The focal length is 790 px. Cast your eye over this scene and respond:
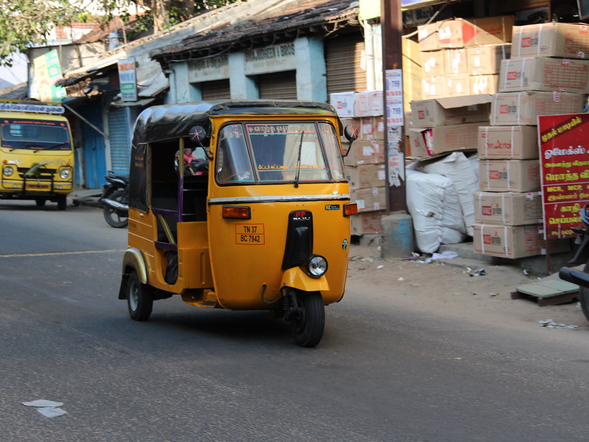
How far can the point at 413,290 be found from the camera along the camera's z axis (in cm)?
983

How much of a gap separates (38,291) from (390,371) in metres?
5.21

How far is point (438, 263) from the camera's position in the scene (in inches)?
431

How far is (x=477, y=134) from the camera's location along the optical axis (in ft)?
38.5

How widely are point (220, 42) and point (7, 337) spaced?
13914 mm

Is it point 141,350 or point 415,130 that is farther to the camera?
point 415,130

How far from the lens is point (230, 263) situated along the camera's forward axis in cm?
656

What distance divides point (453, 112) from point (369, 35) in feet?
12.9

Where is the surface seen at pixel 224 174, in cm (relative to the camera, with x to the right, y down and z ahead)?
(-58, -38, 657)

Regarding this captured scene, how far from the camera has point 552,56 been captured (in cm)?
966

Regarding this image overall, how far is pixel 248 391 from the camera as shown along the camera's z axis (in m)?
5.36

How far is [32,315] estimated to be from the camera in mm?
8095

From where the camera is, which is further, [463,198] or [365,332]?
[463,198]

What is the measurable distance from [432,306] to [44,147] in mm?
14502

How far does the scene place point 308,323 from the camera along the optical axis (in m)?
6.45

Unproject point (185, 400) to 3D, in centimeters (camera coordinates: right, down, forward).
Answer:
(-71, 117, 517)

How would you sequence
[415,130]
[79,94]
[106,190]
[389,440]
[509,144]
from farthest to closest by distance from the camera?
[79,94] > [106,190] > [415,130] > [509,144] > [389,440]

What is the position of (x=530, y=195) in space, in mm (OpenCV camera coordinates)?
(2928, -318, 9746)

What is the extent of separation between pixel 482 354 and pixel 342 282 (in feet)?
4.28

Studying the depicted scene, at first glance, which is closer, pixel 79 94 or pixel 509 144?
pixel 509 144

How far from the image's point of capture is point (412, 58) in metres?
14.1

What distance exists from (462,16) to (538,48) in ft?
11.8

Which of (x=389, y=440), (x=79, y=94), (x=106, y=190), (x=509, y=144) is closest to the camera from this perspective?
(x=389, y=440)
